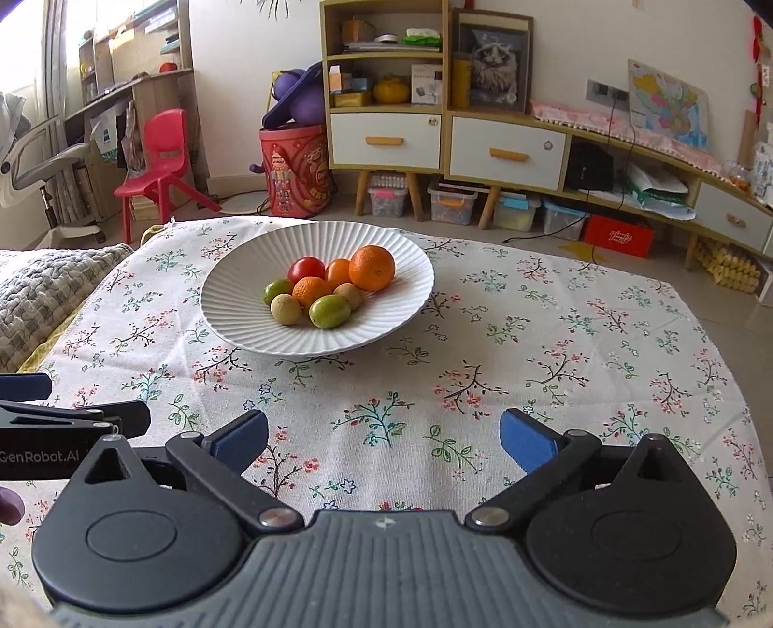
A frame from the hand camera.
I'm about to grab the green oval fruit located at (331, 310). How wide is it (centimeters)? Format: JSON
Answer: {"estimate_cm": 3.3}
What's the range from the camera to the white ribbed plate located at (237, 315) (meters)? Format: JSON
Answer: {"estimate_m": 0.287}
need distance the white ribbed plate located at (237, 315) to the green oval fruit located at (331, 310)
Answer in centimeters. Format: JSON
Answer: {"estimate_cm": 8.3}
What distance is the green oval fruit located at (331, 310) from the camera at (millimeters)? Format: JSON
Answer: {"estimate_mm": 284}
